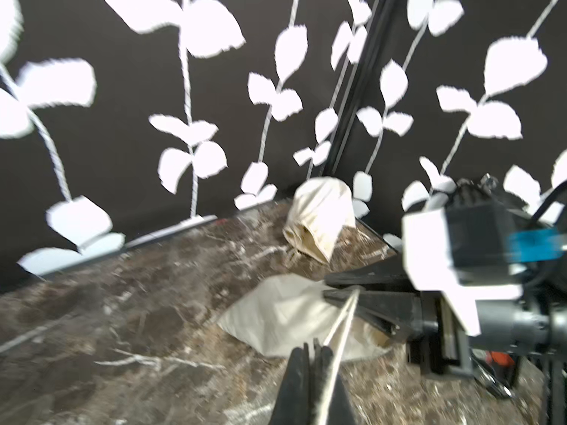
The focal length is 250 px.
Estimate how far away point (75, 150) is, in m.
0.373
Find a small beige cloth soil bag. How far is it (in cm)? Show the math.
Location: (321, 209)
Edges: (293, 202), (342, 226)
Span in pixels = √((342 - 293)² + (226 - 202)²) = 55 px
True span ≈ 14.3 cm
Distance from the camera = focal length · true span / span in pixels = 250 · 14.3 / 55 = 65.0 cm
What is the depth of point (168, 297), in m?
0.442
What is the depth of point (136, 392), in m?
0.335
